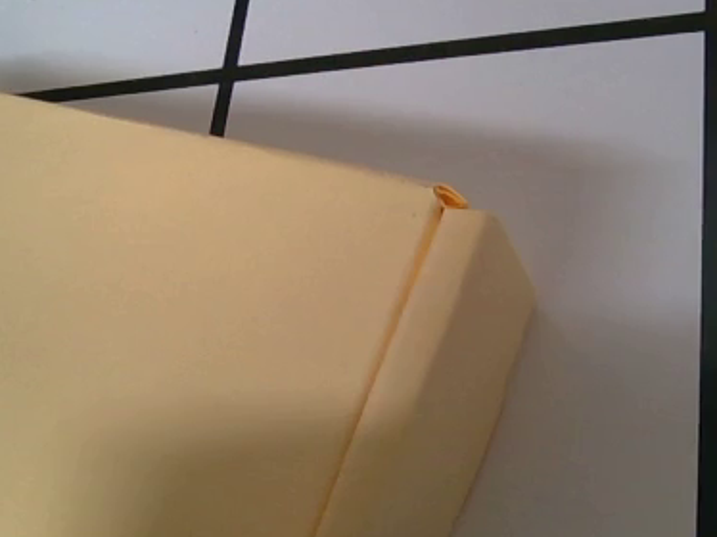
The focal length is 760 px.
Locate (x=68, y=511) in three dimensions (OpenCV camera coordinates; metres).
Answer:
(-0.041, 0.034, 0.105)

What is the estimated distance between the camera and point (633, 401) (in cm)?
11.6

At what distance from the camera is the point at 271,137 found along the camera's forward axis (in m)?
0.161

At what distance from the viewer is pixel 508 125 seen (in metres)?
0.140

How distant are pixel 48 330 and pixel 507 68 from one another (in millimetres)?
93

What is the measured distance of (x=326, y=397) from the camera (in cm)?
9.5

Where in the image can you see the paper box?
(94, 361)

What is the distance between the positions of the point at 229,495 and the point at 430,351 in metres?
0.032

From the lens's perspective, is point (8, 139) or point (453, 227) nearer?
point (453, 227)

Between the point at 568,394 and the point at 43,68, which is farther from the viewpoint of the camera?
the point at 43,68

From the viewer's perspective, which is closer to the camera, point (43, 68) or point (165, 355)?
point (165, 355)

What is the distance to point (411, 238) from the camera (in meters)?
0.095

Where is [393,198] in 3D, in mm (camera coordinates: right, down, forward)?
(5, -9, 98)

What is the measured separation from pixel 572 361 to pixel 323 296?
0.047 metres

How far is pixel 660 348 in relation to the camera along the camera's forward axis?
117 mm

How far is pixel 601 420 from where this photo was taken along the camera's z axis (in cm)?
11.7

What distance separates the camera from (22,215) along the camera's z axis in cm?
12.6

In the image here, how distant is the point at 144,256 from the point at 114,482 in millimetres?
33
